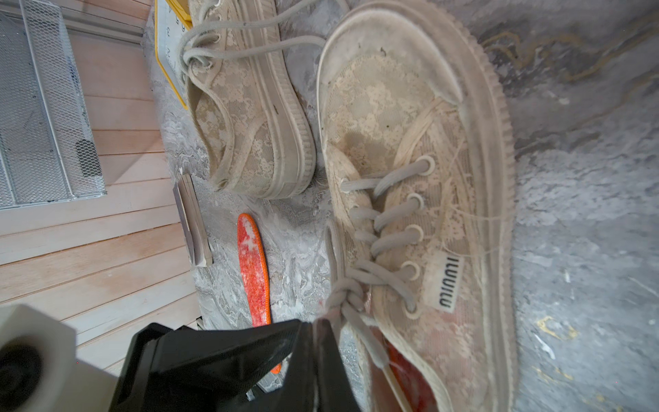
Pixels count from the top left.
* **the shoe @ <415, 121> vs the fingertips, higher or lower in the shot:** higher
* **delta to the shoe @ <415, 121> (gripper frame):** right: 4.7 centimeters, up: 7.1 centimeters, forward: 5.4 centimeters
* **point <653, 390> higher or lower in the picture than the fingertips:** lower
